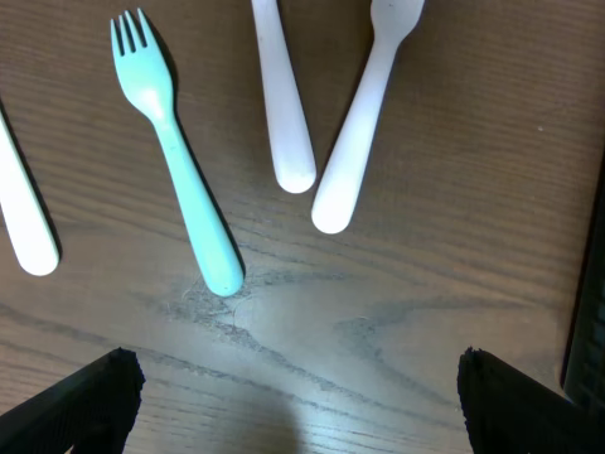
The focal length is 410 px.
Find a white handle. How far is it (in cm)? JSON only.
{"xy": [290, 145], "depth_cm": 21.5}
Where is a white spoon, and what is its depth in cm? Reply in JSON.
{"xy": [349, 157], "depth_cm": 22.0}
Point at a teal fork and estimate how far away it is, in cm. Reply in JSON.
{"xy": [143, 71], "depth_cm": 20.7}
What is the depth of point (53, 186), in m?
0.23
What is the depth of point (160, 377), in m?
0.25
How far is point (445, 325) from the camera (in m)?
0.24
